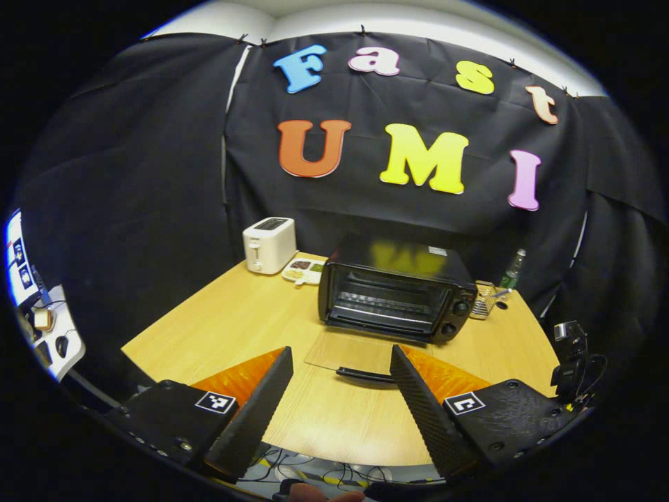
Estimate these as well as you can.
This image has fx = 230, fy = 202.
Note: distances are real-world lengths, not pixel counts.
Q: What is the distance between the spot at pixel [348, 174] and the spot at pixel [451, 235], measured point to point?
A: 47.3 cm
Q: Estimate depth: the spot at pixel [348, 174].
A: 79.9 cm
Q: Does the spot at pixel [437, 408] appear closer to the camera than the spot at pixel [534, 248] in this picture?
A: yes
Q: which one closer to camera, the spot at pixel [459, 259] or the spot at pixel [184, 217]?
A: the spot at pixel [459, 259]
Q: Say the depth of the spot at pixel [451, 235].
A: 76.4 cm
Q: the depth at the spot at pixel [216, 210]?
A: 86.0 cm
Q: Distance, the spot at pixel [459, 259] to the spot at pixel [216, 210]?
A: 92.8 cm
